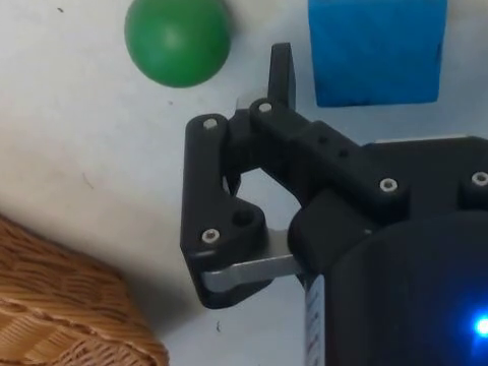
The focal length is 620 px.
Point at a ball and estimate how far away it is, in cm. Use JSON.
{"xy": [178, 32], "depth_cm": 23.7}
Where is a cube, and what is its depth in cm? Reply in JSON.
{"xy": [376, 17], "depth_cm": 22.0}
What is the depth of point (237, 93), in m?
0.31
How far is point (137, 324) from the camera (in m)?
0.37
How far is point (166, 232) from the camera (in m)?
0.39
